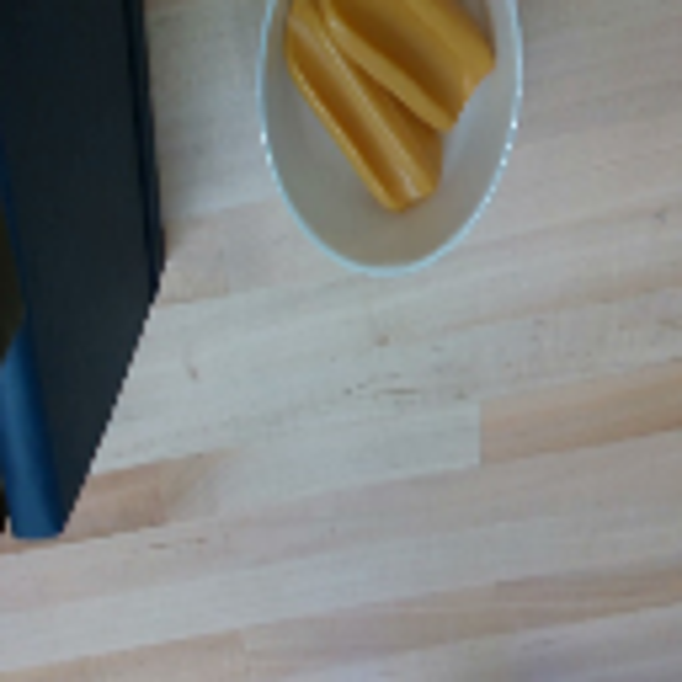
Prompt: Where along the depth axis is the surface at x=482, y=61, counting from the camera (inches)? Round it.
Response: 12 in

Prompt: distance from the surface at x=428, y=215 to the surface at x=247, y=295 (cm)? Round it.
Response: 11 cm

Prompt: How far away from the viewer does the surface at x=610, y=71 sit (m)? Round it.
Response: 0.32 m

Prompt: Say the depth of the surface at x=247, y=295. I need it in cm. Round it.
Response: 36 cm

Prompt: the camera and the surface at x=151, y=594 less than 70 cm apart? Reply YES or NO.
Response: YES

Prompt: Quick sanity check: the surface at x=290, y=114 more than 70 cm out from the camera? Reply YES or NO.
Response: NO

